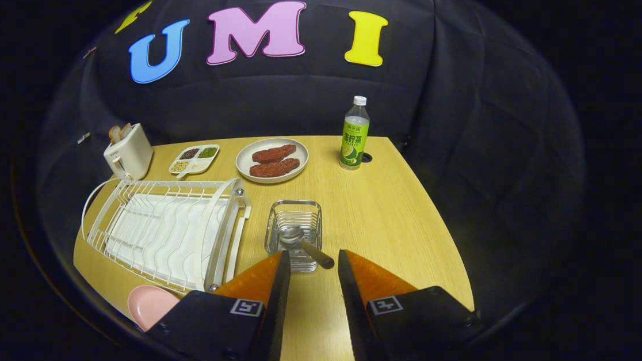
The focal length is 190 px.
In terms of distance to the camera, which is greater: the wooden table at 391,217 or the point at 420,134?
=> The point at 420,134 is further.
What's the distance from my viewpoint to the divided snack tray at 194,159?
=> About 48.5 cm.
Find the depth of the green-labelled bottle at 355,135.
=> Estimated at 42.5 cm.
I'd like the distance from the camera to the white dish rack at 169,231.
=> I'd estimate 28.2 cm.
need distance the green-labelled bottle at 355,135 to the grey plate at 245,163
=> Looks like 30.6 cm.
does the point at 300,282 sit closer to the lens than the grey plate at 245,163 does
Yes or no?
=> Yes.
